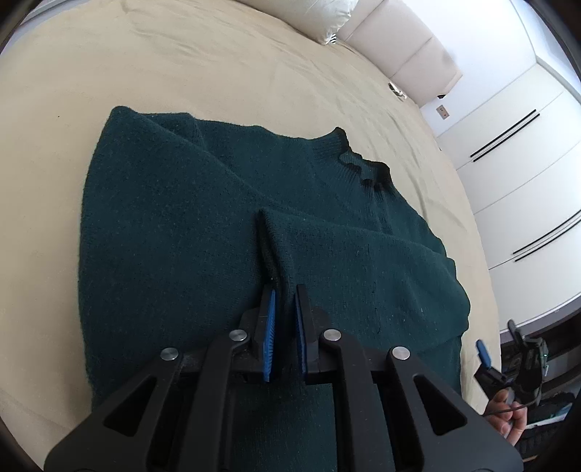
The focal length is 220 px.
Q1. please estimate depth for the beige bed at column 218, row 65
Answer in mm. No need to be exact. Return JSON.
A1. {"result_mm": 240}

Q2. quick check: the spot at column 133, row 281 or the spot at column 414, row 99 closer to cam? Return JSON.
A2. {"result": "spot at column 133, row 281"}

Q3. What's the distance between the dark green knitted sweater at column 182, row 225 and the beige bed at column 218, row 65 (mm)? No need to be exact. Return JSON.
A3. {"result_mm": 278}

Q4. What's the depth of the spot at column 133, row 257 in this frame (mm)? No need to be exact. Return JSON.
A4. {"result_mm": 80}

